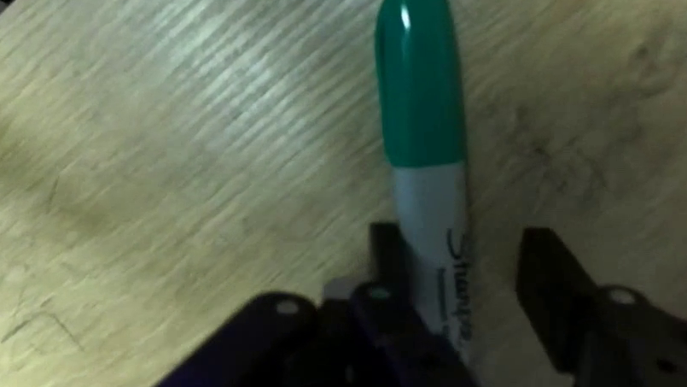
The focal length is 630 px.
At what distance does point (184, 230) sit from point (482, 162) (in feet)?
0.294

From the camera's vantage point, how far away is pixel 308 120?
0.180 meters

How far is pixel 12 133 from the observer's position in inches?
7.43

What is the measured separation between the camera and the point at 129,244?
0.621 feet

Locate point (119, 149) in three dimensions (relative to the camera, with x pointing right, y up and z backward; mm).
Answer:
(-67, 13, -186)

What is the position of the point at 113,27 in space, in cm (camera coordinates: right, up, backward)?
(-6.7, 4.8, -18.2)

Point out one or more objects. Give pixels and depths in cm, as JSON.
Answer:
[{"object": "marker", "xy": [423, 88], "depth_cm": 16.2}]

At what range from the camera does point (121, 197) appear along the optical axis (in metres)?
0.188

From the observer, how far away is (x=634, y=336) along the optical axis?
0.349 feet

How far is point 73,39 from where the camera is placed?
0.184m

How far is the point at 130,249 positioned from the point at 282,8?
0.278 ft

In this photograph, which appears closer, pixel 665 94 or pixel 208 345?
pixel 208 345

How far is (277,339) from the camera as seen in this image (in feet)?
0.356

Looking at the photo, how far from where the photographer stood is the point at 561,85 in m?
0.172

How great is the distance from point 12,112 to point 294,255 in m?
0.095

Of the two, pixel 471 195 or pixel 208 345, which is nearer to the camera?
pixel 208 345

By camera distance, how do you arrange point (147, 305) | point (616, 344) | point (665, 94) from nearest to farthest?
point (616, 344)
point (665, 94)
point (147, 305)

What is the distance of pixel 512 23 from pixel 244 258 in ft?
0.331
